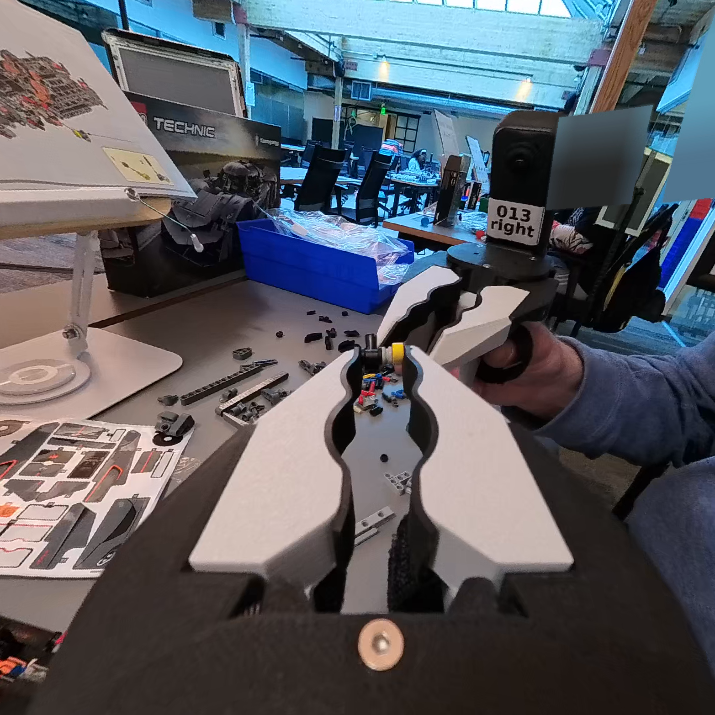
Looking at this photo, is the surface at <3, 483> farther from the camera than the surface at <50, 149>? Return a boolean. -> false
Between the surface at <436, 449> and the surface at <122, 39>, which is further from where the shot was taken? -> the surface at <122, 39>
Can you tell how far the surface at <563, 425> is from the camera? -> approx. 31.1 cm
Can you estimate how far the surface at <50, 183> is from the surface at <436, 449>? -> approx. 38.8 cm
